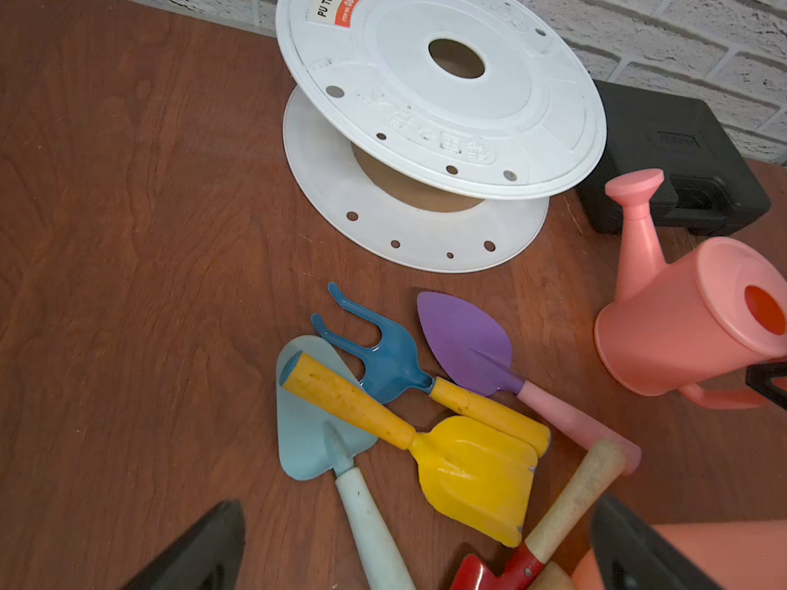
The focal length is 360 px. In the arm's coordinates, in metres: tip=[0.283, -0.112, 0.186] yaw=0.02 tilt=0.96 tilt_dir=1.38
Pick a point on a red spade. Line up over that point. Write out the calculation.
Red spade: at (481, 583)
Going straight down, the gripper lands at: (347, 503)
Error right in the picture ≈ 0.087 m
Error up in the picture ≈ -0.043 m
Picture right, in the arm's axes = (cos(yaw), sin(yaw)) = (cos(0.02), sin(0.02)) = (1.000, 0.020)
Picture up, in the arm's axes = (-sin(yaw), cos(yaw)) = (-0.020, 1.000)
Move = error right × picture right + error up × picture up = 0.087 × (1.000, 0.020) + (-0.043) × (-0.020, 1.000) = (0.088, -0.041) m
New position = tip + move = (0.283, -0.112) + (0.088, -0.041) = (0.371, -0.153) m
Length of the move = √(0.088² + (-0.041)²) = 0.097 m
Lined up before the move (within 0.02 m)? 0.097 ≥ 0.02, so no
